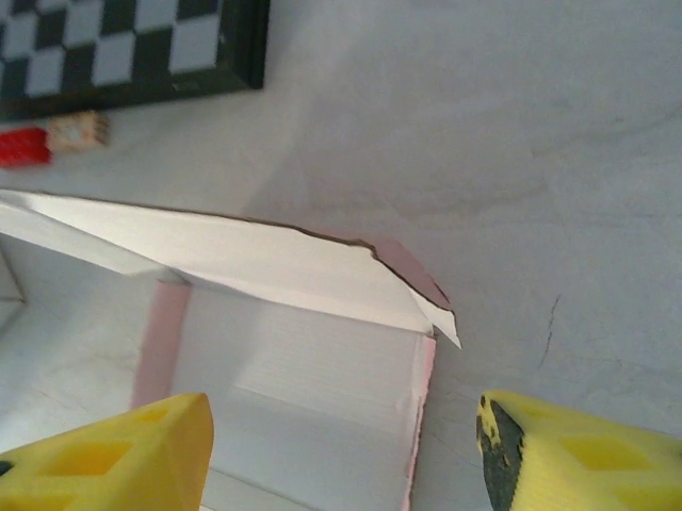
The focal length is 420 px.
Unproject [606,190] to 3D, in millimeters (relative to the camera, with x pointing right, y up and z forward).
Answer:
(159, 39, 243)

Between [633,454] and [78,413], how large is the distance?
0.41m

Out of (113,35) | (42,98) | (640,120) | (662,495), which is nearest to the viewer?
(662,495)

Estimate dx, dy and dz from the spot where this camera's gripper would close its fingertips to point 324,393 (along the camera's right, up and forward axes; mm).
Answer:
(-9, -58, 193)

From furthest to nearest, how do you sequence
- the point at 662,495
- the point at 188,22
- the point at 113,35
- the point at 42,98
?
the point at 42,98 → the point at 113,35 → the point at 188,22 → the point at 662,495

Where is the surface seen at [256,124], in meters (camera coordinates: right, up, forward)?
(-0.063, 0.106, 0.332)

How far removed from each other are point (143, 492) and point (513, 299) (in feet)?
0.77

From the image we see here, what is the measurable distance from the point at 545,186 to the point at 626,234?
0.169ft

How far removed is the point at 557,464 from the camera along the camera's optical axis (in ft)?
0.20

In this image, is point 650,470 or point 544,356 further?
point 544,356

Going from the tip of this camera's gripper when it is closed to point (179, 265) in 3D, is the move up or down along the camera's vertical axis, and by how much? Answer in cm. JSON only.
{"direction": "up", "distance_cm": 3.0}

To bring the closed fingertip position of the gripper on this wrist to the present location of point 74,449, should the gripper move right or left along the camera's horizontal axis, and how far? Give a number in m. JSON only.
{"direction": "left", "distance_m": 0.046}

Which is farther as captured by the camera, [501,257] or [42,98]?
[42,98]

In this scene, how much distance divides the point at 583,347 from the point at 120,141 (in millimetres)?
399

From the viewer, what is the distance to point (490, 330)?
25.5 centimetres

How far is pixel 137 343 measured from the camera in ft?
1.13

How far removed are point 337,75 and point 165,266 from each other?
189 mm

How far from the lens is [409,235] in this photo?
279 millimetres

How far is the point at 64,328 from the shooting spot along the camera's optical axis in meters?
0.38

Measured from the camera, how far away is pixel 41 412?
37.2cm

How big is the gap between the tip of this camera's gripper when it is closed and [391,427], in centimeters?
19.3

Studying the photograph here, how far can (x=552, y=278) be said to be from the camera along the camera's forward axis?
247 millimetres

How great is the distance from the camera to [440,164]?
0.912 feet

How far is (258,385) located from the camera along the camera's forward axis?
30.3 cm

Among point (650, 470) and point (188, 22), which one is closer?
point (650, 470)

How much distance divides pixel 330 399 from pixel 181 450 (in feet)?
0.71

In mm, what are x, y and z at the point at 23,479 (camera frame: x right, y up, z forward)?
(-45, -32, 60)
